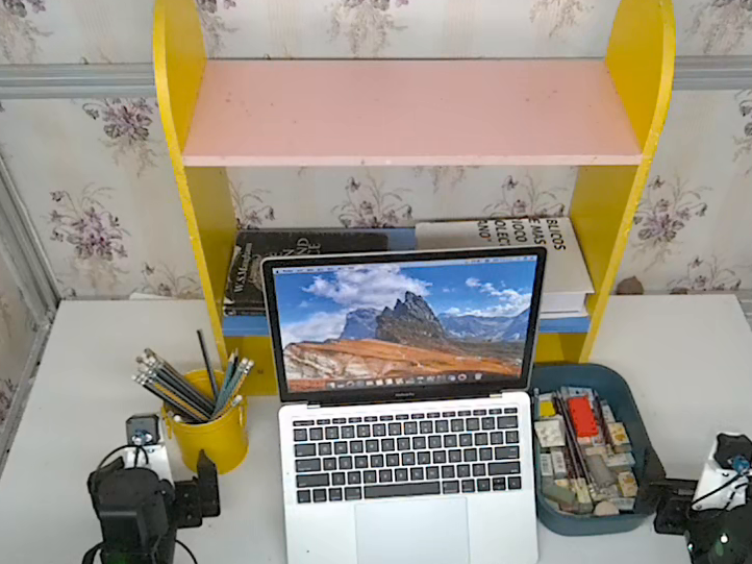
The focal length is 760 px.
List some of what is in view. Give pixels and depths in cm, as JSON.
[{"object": "silver laptop", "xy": [408, 379], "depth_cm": 90.6}, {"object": "white book black lettering", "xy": [567, 288], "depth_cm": 99.5}, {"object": "yellow pencil cup", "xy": [224, 437], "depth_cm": 96.2}, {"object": "black book gold emblem", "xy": [252, 244], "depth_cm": 106.8}, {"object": "blue tray of small items", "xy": [578, 411], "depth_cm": 105.2}, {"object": "yellow pink blue shelf", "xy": [227, 109], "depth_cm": 85.6}]
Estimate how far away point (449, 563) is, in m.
0.922
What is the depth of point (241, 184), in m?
1.125
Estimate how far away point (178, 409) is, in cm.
97.2
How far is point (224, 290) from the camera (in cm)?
100.9
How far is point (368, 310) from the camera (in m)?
0.830
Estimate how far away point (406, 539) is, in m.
0.923
